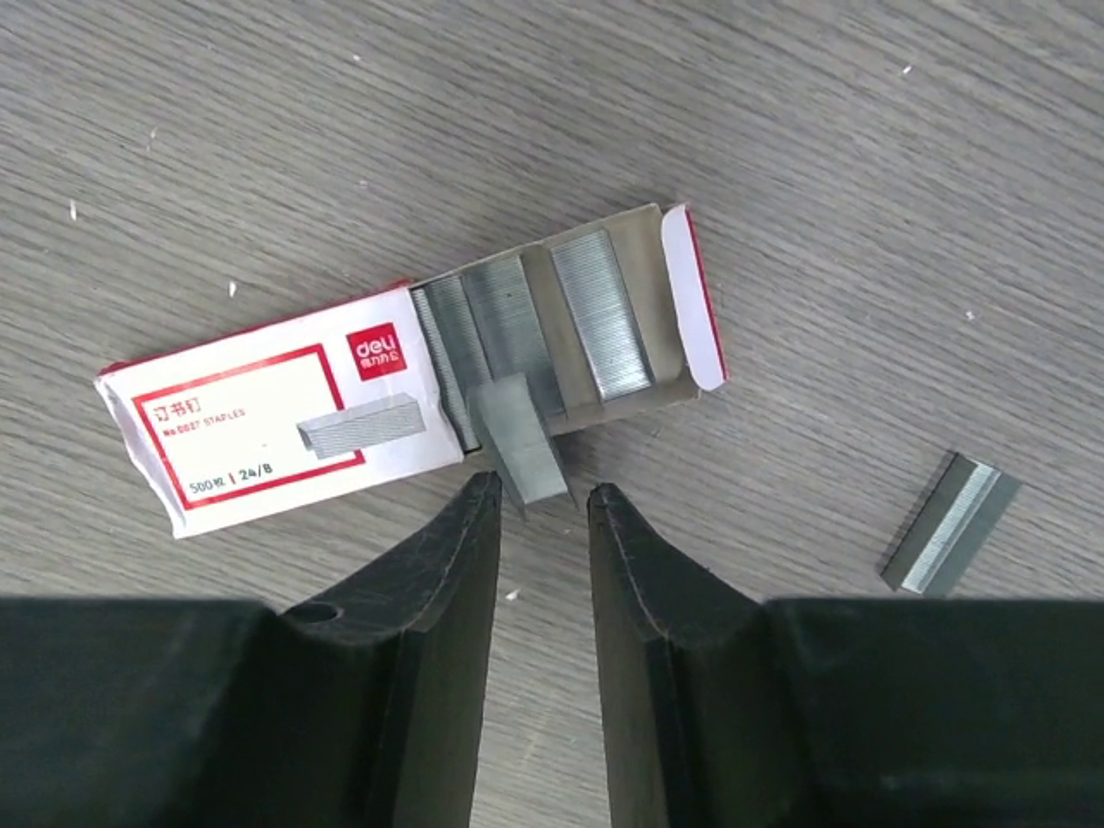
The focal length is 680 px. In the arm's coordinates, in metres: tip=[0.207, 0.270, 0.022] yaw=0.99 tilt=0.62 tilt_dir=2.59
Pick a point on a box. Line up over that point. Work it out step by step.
Box: at (316, 406)
Spot straight below the gripper: (542, 494)
Gap right in the image ≈ -0.047 m
Gap up in the image ≈ 0.021 m
Image right, in the arm's axes = (cos(yaw), sin(yaw)) = (cos(0.99), sin(0.99)) = (0.549, 0.836)
Image up, in the arm's axes = (-sin(yaw), cos(yaw)) = (-0.836, 0.549)
Move = gap right × image right + gap up × image up = -0.047 × (0.549, 0.836) + 0.021 × (-0.836, 0.549) = (-0.043, -0.028) m
Goal = tip + move = (0.207, 0.270) + (-0.043, -0.028) = (0.164, 0.242) m
Distance to move = √((-0.043)² + (-0.028)²) = 0.051 m
Lined up to begin with (within 0.02 m)? 0.051 ≥ 0.02, so no
